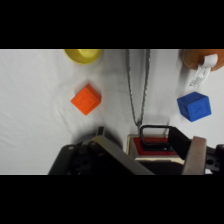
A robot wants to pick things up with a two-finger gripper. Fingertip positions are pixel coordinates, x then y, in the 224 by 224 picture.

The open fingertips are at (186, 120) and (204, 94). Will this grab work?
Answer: Yes

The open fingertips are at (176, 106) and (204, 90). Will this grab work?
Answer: Yes

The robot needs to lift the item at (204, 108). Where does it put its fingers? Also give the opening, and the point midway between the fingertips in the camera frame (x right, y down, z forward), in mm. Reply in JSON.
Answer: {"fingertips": [[179, 115], [202, 91]], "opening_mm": 90, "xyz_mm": [229, -27, 354]}

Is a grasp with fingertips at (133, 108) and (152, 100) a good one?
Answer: Yes

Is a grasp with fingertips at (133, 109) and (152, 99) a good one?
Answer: Yes

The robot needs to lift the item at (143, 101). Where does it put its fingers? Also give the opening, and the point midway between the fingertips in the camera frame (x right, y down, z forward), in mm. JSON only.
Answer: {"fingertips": [[138, 108], [146, 108]], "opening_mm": 28, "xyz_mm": [93, -16, 374]}

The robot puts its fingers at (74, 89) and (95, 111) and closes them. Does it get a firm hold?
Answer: Yes

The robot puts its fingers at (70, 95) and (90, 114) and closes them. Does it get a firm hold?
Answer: Yes

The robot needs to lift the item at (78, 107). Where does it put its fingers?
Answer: [[78, 86], [96, 109]]

